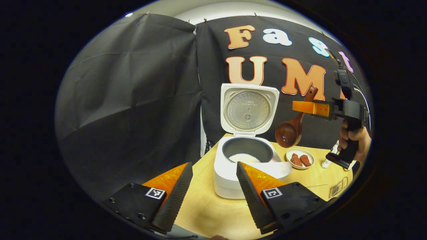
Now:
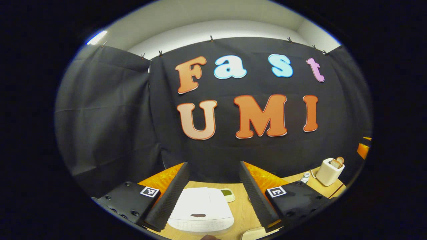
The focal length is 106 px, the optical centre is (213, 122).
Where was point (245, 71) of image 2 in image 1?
[290, 42]
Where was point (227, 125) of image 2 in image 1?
[274, 79]
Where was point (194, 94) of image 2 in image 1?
[244, 51]
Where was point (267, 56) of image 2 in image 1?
[307, 37]
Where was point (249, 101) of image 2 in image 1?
[295, 64]
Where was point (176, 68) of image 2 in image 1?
[225, 30]
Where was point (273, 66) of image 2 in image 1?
[313, 45]
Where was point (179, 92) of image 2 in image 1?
[229, 47]
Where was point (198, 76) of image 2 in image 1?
[248, 38]
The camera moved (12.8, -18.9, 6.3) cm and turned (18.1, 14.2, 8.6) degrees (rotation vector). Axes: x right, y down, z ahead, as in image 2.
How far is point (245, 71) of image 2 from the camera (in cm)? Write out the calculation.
In image 1: (290, 42)
Lens distortion: too large to triangulate
Depth by eye ≈ 62.3 cm
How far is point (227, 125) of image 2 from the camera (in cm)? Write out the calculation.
In image 1: (274, 79)
Lens distortion: too large to triangulate
Depth by eye ≈ 70.2 cm
